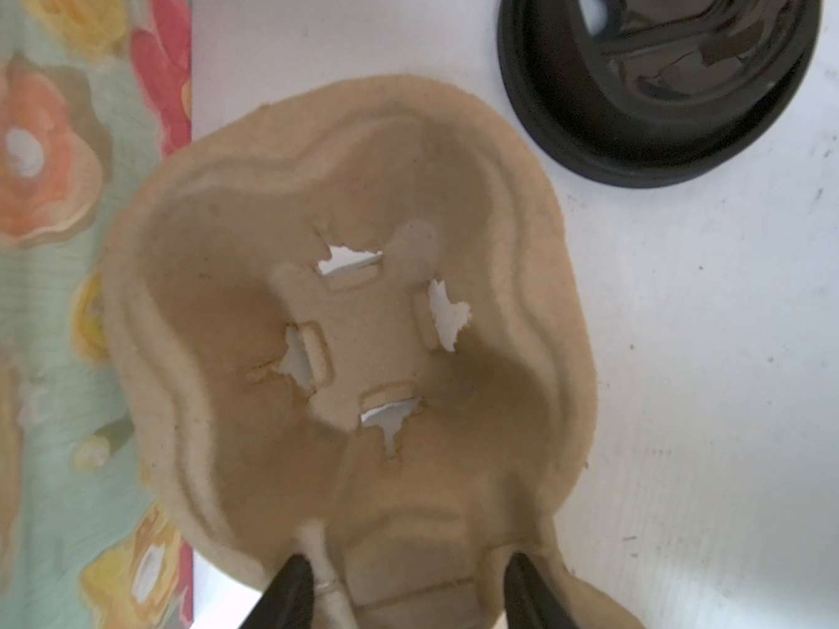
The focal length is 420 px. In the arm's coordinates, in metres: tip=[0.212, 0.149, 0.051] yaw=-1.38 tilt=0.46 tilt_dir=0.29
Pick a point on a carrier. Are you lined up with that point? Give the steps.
Carrier: pixel (366, 339)
Where the gripper would land: (403, 577)
Offset right in the image ≈ -0.015 m
Offset up in the image ≈ 0.050 m
Image right, in the arm's axes = (cos(yaw), sin(yaw)) = (cos(-1.38), sin(-1.38)) = (0.190, -0.982)
Image up, in the arm's axes = (-sin(yaw), cos(yaw)) = (0.982, 0.190)
Move = offset right × image right + offset up × image up = -0.015 × (0.190, -0.982) + 0.050 × (0.982, 0.190) = (0.046, 0.024) m
New position = tip + move = (0.212, 0.149) + (0.046, 0.024) = (0.258, 0.173) m
Distance to move = √(0.046² + 0.024²) = 0.052 m
Lined up (within 0.02 m)? 0.052 ≥ 0.02, so no
